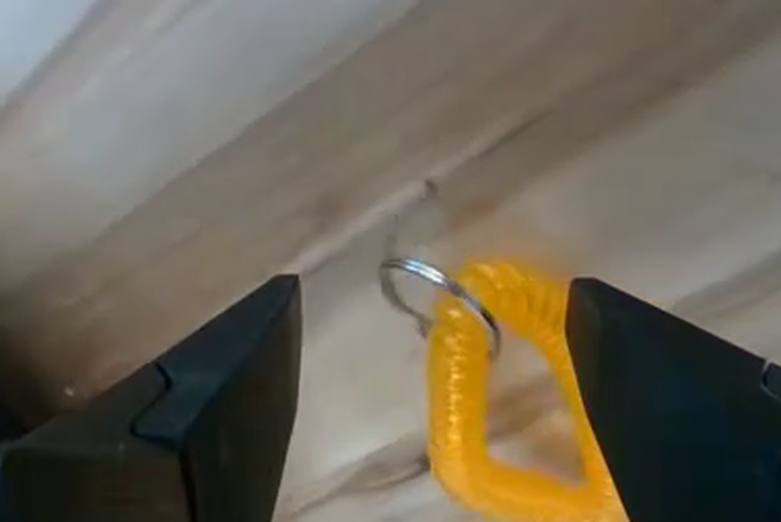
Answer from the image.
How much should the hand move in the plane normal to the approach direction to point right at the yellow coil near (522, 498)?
right 1.9 cm / down 4.1 cm
